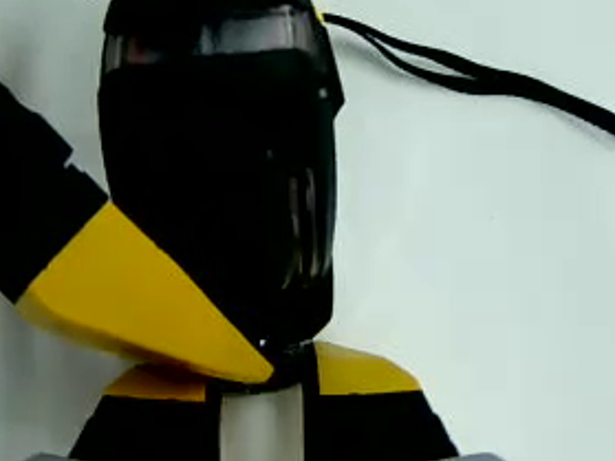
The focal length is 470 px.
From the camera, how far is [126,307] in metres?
0.07

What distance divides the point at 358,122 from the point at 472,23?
0.249 feet

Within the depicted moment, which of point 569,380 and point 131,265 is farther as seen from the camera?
point 569,380

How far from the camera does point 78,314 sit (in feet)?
0.21

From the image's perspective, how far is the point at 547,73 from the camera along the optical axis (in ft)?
0.55

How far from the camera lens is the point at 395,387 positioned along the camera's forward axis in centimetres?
9.1

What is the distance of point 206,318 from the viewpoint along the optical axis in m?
0.08

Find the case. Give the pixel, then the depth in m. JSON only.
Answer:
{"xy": [221, 137], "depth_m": 0.071}

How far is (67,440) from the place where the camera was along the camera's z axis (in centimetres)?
11.8

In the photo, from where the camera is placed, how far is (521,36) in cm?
17.6

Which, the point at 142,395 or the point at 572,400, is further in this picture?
the point at 572,400

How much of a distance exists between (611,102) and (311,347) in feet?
0.52

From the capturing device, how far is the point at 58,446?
11.7cm

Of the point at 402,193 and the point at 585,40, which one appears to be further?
the point at 585,40

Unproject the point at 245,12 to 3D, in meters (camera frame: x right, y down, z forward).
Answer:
(-0.010, -0.036, 0.071)

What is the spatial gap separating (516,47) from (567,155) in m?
0.05

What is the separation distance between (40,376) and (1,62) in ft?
0.47

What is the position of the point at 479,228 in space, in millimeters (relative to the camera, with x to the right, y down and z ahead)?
(56, 1, 145)
